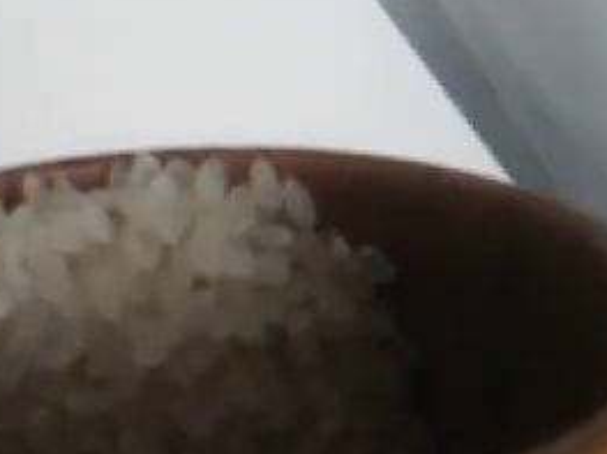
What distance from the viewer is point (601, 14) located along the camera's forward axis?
0.45 meters

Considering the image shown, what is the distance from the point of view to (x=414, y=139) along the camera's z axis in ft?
1.37

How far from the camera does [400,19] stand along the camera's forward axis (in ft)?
1.52

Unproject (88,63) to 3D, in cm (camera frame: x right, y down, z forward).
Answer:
(-7.0, -5.4, 36.5)

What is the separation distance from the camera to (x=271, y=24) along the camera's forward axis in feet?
1.35

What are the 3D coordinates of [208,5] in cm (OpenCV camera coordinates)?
(-3.3, -7.9, 40.0)

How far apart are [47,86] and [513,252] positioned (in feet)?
0.86

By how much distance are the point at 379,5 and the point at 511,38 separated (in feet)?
0.23

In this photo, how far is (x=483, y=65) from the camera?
1.617 feet

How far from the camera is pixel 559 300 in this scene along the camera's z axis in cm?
11.2

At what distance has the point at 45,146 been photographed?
0.34 metres

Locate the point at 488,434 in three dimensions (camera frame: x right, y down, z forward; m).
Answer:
(0.019, 0.021, 0.121)

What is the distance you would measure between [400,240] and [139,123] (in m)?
0.25

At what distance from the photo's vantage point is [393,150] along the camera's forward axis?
1.346ft

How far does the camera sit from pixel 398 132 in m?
0.41
